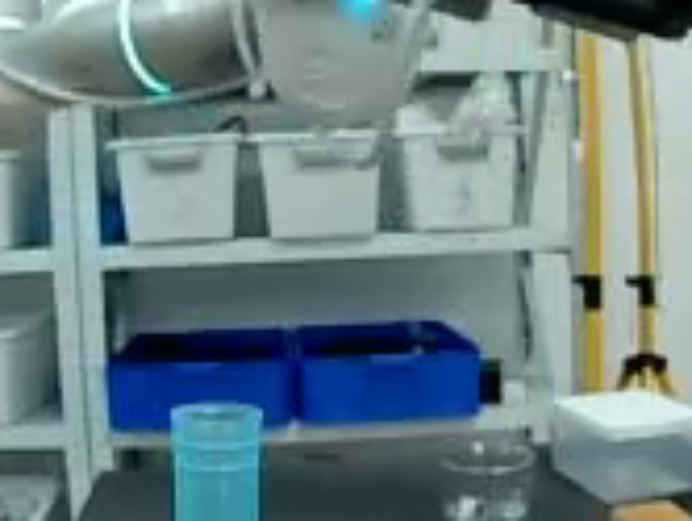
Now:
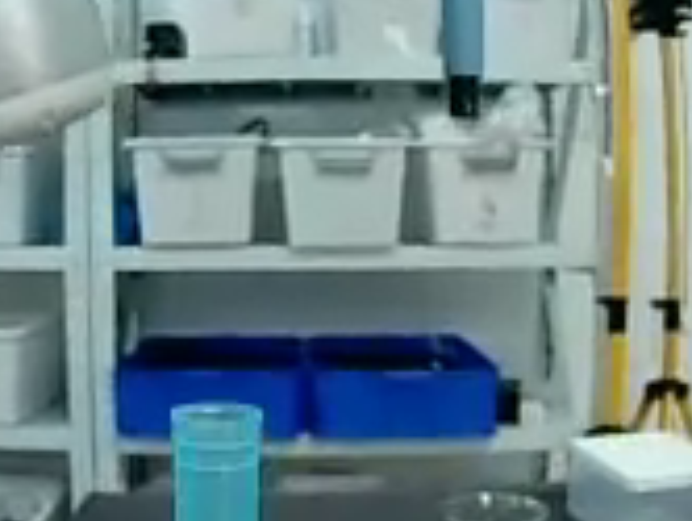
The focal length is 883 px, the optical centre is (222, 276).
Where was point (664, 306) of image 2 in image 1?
[638, 282]
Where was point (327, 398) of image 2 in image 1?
[314, 385]
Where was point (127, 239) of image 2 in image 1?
[113, 238]
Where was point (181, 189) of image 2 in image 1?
[164, 187]
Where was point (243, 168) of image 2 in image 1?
[224, 165]
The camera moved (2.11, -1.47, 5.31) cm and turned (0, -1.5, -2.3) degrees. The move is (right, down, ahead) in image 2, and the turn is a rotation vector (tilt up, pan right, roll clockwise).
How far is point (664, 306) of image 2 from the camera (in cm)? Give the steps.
Same point in image 1: (638, 282)
Lens distortion: too large to triangulate
Estimated depth ≈ 194.4 cm
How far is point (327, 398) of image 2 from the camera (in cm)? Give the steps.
Same point in image 1: (314, 385)
Lens distortion: small
Without the rotation = (314, 385) rotated by (0, 1.5, 2.3) degrees = (333, 389)
Disparity in y = 389 − 398 = -9 px, too small to triangulate
Estimated depth ≈ 186.3 cm
